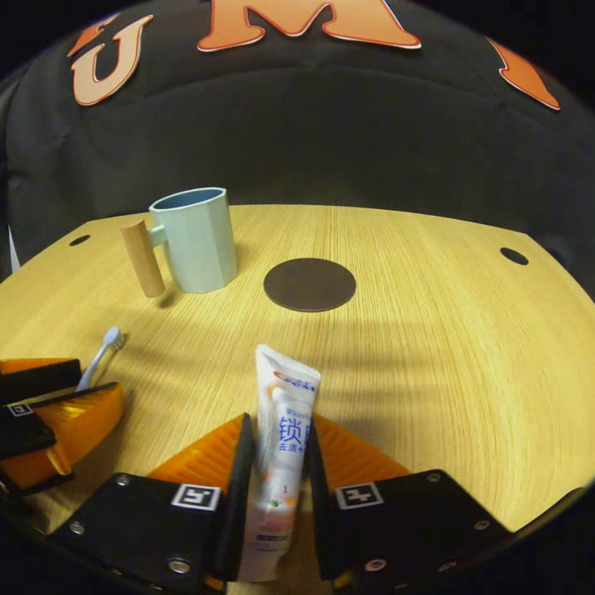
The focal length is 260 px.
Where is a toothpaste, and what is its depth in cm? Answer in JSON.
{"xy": [288, 381], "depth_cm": 14.0}
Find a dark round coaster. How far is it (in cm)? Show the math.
Location: (310, 283)
Endpoints: (264, 284), (355, 284)
Size in the image = 355 - 264 = 91 px
True size ~ 8.5 cm
Distance = focal length * true size / size in the image = 260 * 8.5 / 91 = 24.3 cm
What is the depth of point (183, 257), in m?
0.214
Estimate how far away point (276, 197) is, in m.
0.426
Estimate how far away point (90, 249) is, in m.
0.380
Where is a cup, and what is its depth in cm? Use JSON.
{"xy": [189, 213], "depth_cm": 18.6}
